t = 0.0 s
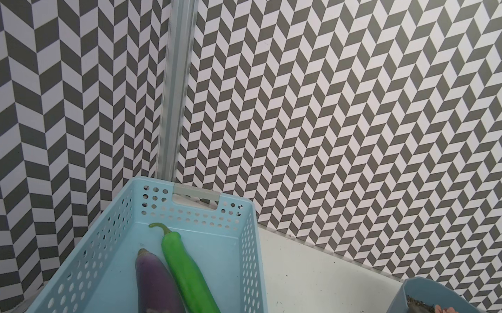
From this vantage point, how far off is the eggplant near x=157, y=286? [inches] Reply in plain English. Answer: Estimated at 11.9 inches.
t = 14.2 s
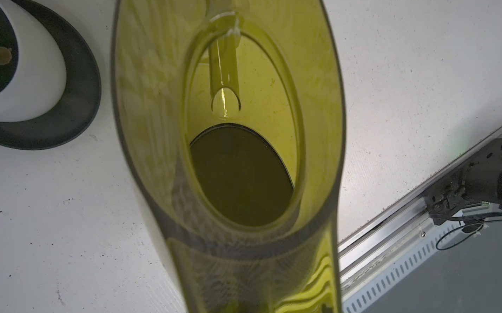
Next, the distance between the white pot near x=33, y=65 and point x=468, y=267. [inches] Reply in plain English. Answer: Close to 27.9 inches.
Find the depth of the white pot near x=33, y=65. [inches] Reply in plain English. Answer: The white pot near x=33, y=65 sits about 8.7 inches away.
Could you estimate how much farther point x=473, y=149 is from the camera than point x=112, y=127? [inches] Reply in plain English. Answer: Something like 4.7 inches.
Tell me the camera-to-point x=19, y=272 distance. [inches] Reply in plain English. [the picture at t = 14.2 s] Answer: 11.0 inches, roughly.
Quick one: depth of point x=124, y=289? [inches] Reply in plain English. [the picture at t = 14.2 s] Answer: About 11.8 inches.
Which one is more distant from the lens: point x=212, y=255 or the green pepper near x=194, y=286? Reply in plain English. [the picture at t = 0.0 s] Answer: Point x=212, y=255 is deeper.
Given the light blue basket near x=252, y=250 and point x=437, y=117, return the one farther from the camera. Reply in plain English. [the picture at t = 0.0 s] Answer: Point x=437, y=117 is further away.
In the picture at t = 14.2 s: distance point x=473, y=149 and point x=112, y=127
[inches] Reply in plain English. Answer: Close to 23.3 inches.
